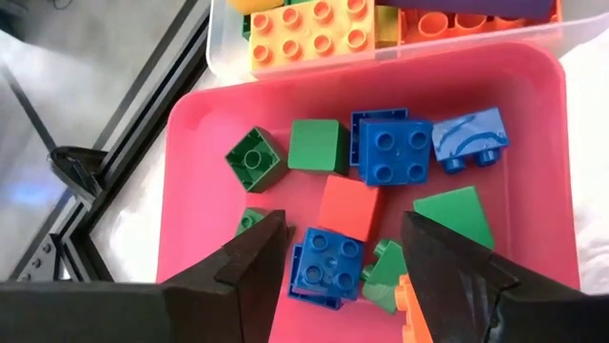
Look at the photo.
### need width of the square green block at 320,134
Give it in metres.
Around 0.035 m across.

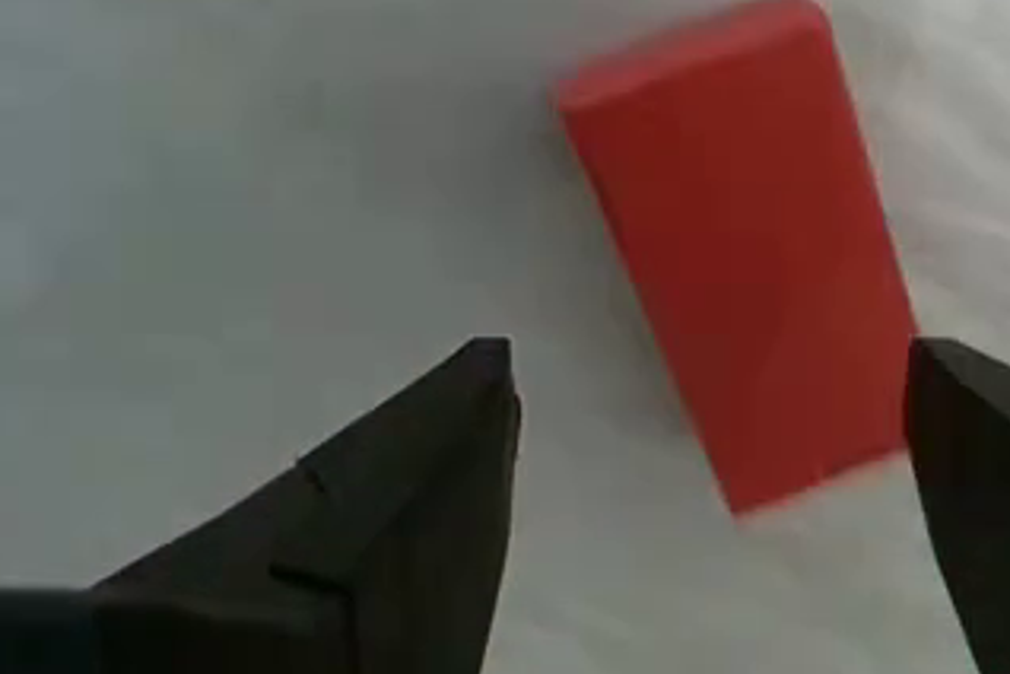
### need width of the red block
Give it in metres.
Around 0.030 m across.

